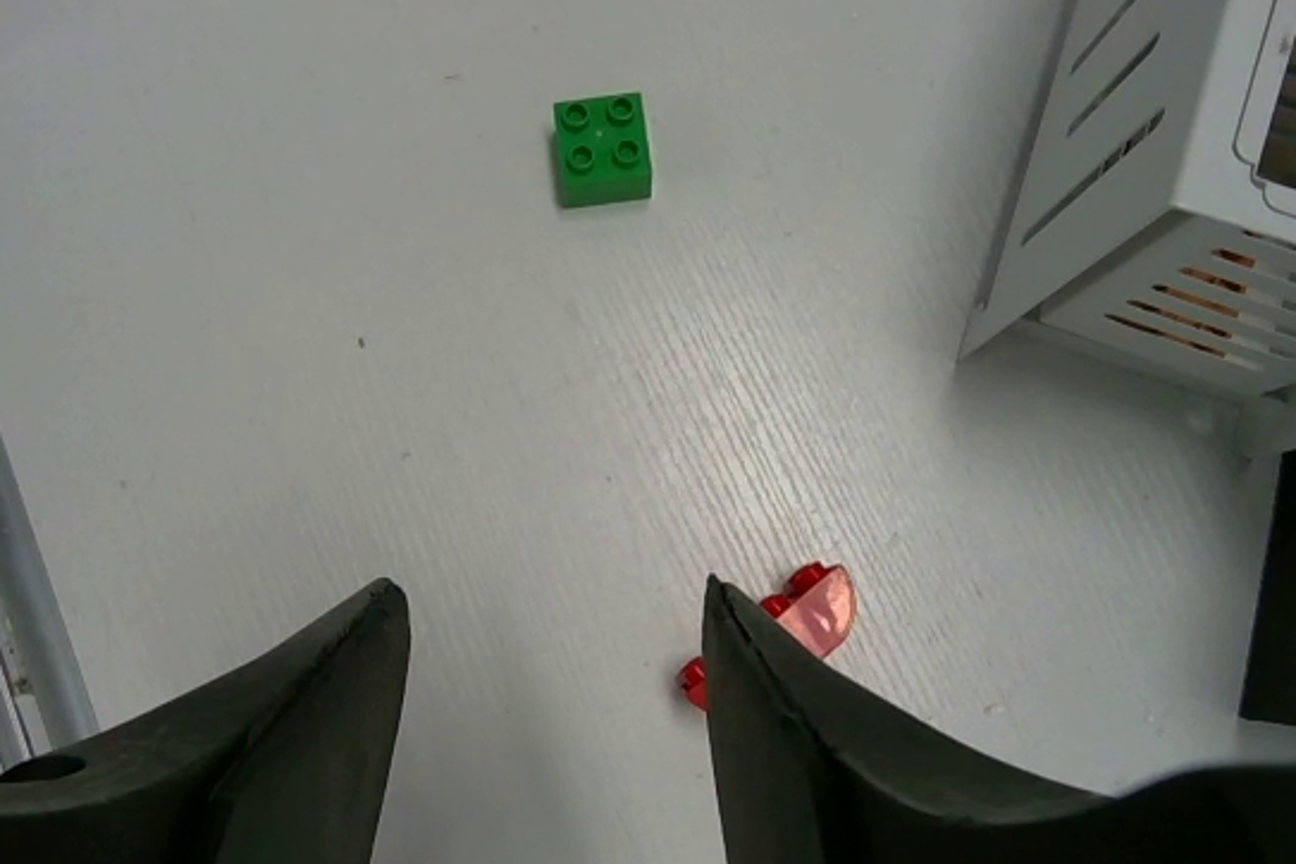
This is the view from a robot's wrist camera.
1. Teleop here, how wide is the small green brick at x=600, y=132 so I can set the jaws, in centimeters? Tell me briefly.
About 3.2 cm.
